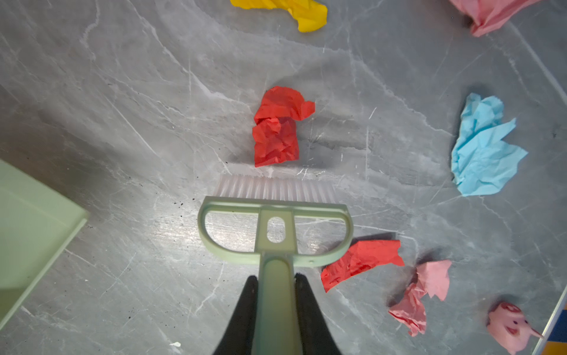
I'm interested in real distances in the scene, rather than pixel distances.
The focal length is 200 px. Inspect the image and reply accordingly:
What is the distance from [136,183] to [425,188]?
29.8 cm

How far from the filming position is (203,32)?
0.173 m

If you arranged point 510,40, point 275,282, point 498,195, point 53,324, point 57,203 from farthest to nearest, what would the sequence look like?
point 53,324 → point 498,195 → point 510,40 → point 57,203 → point 275,282

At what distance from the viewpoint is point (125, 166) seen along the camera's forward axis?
0.649 feet

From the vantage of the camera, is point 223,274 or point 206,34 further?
point 223,274

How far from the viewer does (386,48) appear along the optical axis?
17.8cm

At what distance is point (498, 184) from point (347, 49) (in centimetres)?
19.2

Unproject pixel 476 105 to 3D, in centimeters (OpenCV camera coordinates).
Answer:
(17.5, -5.4, 17.4)

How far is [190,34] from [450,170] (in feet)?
0.912

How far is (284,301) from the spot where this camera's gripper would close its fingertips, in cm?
2.1

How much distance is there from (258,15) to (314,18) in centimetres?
4.8

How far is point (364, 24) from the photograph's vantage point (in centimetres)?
17.3

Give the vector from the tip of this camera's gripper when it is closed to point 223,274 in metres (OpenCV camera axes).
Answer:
(-0.060, 0.059, 0.133)

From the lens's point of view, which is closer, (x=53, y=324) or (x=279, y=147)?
(x=279, y=147)

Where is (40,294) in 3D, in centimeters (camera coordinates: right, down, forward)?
(-27.3, 13.4, 23.0)

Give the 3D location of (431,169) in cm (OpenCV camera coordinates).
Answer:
(15.8, -0.2, 20.3)

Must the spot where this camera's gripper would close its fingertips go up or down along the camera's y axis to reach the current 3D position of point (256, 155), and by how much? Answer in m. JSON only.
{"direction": "up", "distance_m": 0.065}

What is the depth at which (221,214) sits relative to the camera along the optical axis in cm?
21.1

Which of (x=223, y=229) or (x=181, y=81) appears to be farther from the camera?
(x=223, y=229)

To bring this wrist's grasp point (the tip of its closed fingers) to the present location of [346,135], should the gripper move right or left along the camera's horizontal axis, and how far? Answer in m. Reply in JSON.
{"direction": "right", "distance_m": 0.069}

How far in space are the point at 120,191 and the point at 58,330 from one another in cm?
19.9

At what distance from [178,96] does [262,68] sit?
0.265ft

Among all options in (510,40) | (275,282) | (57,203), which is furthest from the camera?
(510,40)

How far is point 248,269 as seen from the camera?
22.6 centimetres

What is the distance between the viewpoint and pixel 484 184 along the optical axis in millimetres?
197

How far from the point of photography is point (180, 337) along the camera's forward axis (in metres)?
0.247

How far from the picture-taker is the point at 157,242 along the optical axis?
0.713ft
